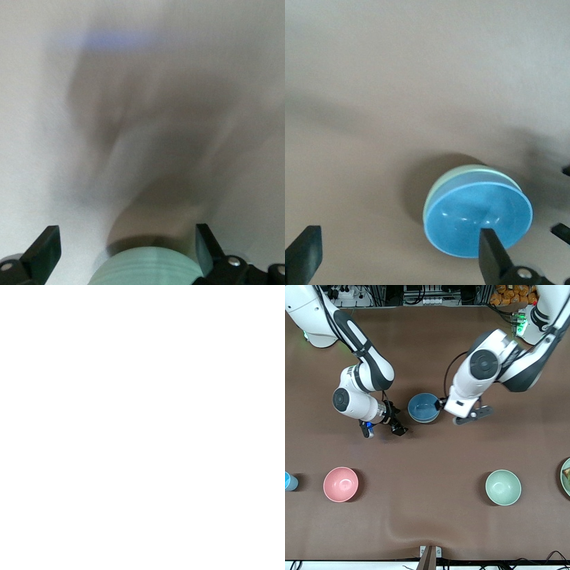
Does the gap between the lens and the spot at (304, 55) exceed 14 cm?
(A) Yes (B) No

A

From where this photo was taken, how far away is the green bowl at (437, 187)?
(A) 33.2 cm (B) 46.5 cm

A

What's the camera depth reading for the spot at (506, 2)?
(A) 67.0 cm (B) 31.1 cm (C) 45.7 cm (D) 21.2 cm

B

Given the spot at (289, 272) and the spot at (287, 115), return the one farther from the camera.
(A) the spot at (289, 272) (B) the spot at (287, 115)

B

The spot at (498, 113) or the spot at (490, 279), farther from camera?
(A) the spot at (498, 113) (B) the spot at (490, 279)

A

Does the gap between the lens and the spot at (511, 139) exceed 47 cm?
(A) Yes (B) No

B

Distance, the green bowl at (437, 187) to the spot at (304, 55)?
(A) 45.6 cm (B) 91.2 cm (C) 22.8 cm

C

